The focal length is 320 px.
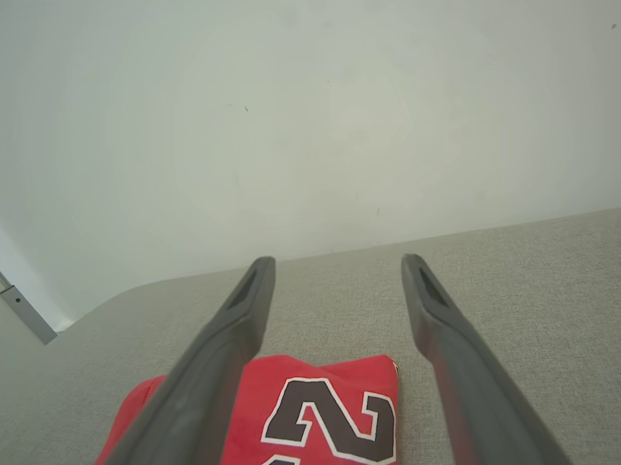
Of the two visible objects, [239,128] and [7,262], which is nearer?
[239,128]

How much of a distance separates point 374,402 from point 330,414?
2.8 centimetres

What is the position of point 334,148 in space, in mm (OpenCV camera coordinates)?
(47, -155, 597)

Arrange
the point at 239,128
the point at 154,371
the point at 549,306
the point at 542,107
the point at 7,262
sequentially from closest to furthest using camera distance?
the point at 549,306
the point at 154,371
the point at 542,107
the point at 239,128
the point at 7,262

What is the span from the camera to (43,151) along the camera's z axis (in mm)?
849

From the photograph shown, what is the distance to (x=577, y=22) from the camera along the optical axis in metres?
0.404

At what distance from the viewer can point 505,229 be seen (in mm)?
393

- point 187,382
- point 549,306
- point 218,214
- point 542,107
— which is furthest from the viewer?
point 218,214

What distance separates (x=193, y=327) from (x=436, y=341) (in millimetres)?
391

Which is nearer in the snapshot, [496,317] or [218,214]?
[496,317]

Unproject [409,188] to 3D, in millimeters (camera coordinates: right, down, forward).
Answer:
(183, -83, 576)

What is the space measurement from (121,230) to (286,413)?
0.827 metres

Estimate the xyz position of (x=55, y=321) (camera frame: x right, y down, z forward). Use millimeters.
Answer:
(-890, 315, 1169)

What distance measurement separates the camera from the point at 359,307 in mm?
325

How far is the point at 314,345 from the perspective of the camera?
0.963ft

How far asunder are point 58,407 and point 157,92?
56.8 centimetres

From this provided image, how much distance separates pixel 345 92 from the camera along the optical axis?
1.812 ft

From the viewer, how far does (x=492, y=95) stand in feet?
1.559

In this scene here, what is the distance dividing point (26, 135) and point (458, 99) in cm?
99.1

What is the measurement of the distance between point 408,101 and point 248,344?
0.534 m

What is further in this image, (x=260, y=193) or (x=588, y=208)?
(x=260, y=193)

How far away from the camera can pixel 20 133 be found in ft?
2.796

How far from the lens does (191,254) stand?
82.3 centimetres
